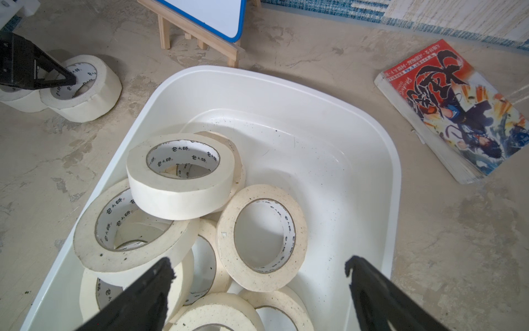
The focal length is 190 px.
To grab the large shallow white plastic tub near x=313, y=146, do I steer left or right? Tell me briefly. Right for the large shallow white plastic tub near x=313, y=146.
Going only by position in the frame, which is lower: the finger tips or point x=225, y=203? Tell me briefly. The finger tips are lower in the frame.
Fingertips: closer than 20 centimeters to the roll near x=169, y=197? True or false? True.
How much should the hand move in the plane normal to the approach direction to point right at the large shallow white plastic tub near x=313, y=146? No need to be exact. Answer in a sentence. To line the gripper up with the large shallow white plastic tub near x=313, y=146 in its own frame, it should move 9 centimeters to the right and 3 centimeters down.
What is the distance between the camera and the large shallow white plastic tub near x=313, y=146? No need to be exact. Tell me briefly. Close to 32 centimeters.
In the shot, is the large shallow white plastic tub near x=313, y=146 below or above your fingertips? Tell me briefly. In the shot, the large shallow white plastic tub near x=313, y=146 is above the fingertips.
